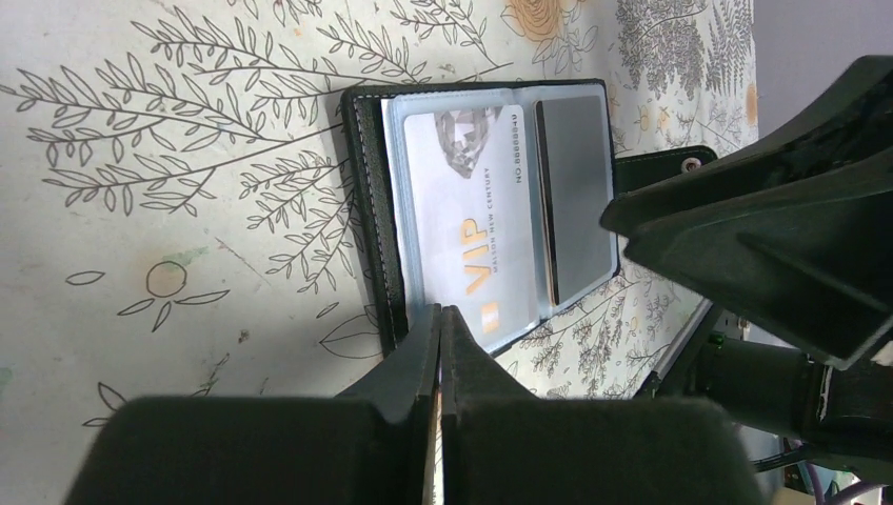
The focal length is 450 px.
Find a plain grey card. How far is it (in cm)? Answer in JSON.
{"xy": [572, 118], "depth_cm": 19.3}
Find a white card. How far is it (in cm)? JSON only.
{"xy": [467, 149], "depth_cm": 15.1}
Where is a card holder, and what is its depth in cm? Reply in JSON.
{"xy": [640, 170], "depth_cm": 24.1}
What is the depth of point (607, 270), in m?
0.225
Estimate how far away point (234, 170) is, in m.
0.111
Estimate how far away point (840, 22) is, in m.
0.436
